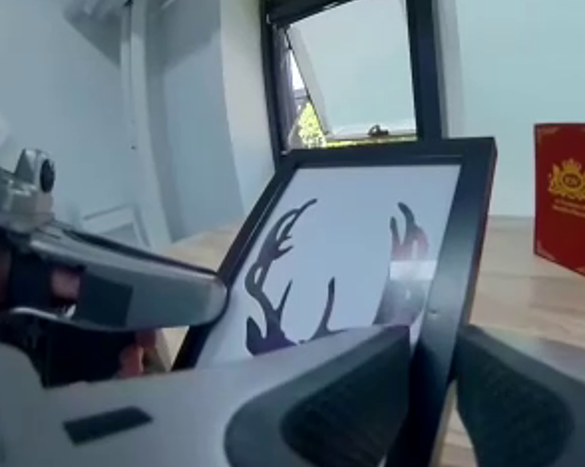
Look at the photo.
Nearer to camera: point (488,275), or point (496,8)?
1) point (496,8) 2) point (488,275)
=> 2) point (488,275)
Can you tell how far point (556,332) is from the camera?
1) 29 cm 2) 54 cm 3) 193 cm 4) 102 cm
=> 1) 29 cm
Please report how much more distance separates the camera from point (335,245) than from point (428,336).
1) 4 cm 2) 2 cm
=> 1) 4 cm
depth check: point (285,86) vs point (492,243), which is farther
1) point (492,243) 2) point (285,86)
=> 2) point (285,86)
